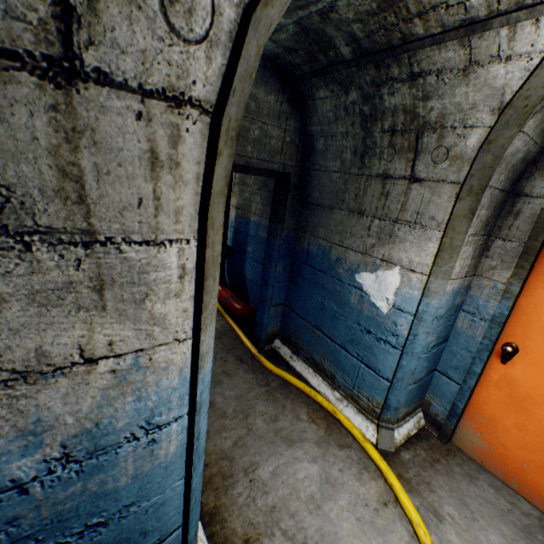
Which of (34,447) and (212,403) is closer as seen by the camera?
(34,447)

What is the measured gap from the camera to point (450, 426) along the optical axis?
251cm

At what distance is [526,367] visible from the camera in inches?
82.4

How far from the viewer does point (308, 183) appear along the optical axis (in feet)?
9.64

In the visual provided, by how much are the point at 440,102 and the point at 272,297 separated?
2.35 metres

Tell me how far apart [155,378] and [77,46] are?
32.8 inches

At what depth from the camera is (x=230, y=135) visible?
771mm

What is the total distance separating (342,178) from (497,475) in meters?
2.90

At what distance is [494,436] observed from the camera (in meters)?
2.30

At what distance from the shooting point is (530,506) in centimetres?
214

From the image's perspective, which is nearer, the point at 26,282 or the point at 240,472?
the point at 26,282

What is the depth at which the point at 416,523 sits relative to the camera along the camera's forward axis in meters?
1.86

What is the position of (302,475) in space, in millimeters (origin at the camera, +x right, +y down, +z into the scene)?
(234, 1580, 2111)

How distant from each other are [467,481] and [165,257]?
302 cm

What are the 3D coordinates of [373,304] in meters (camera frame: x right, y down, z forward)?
(0.90, 0.29, 2.42)

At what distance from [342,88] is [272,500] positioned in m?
3.12

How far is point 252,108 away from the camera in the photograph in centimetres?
239

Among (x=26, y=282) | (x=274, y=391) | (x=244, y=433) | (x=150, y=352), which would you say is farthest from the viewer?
(x=274, y=391)

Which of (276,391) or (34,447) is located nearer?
(34,447)

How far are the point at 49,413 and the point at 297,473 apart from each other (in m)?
2.01

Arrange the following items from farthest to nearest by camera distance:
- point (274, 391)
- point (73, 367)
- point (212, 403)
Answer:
point (274, 391)
point (212, 403)
point (73, 367)

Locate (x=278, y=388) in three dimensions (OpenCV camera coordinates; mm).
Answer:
(69, 1261, 2957)

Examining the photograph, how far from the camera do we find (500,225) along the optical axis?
212cm
